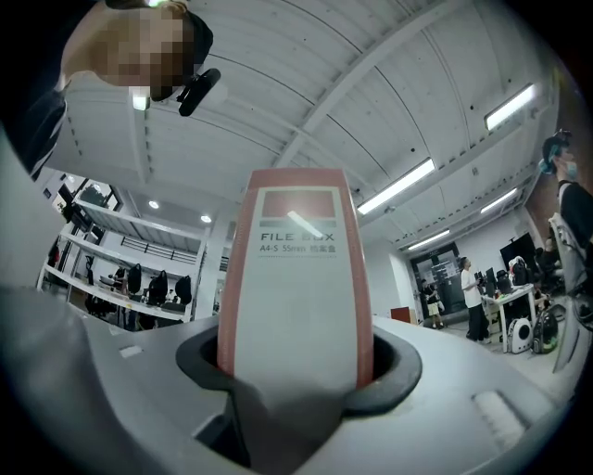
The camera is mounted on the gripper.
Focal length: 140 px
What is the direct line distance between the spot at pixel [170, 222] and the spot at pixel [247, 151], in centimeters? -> About 207.9 centimeters.
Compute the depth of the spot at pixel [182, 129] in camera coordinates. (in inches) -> About 45.4 inches.
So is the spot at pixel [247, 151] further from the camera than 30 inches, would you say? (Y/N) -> Y.
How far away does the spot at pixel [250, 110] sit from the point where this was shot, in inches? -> About 44.7 inches.
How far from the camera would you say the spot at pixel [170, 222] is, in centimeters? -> About 218.1 centimeters.
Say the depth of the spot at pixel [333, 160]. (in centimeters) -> About 170.4 centimeters.
